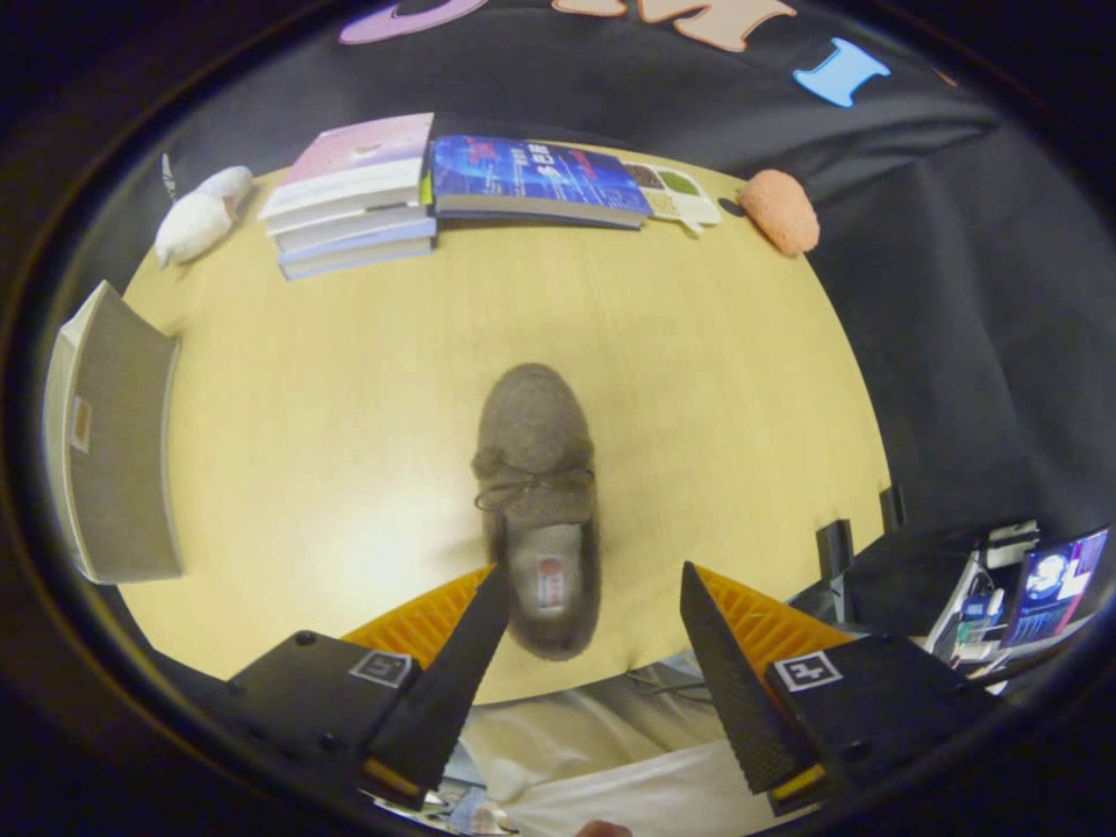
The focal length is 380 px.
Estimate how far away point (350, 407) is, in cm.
25.6
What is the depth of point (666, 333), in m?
0.380
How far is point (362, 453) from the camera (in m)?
0.250
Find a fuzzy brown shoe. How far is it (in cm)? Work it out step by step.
Location: (533, 460)
Edges: (483, 516), (595, 508)
Size in pixels = √((595 - 483)² + (516 - 508)²) = 112 px
Real size ≈ 7.1 cm
Depth = focal length · real size / size in pixels = 380 · 7.1 / 112 = 24.1 cm
